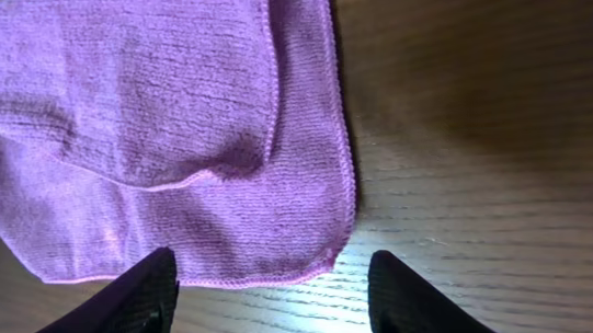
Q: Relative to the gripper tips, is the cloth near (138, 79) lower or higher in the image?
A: higher
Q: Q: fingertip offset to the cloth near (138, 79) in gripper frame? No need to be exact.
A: 0.07 metres left, then 0.02 metres up, then 0.12 metres forward
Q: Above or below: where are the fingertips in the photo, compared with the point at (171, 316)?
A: above
